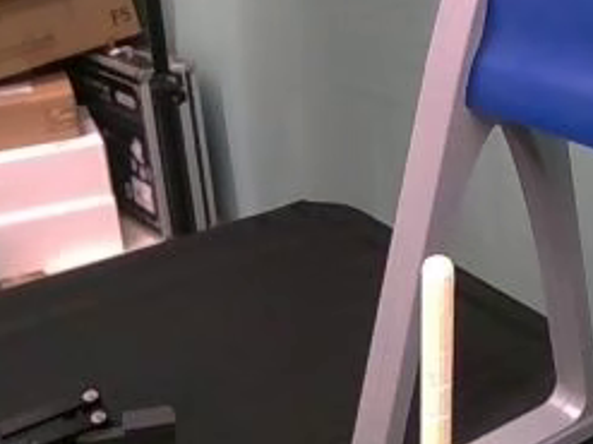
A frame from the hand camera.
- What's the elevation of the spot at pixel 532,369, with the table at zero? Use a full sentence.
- The spot at pixel 532,369 is 0.0 centimeters above the table.
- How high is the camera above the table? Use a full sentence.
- The lens's height over the table is 32.1 centimeters.
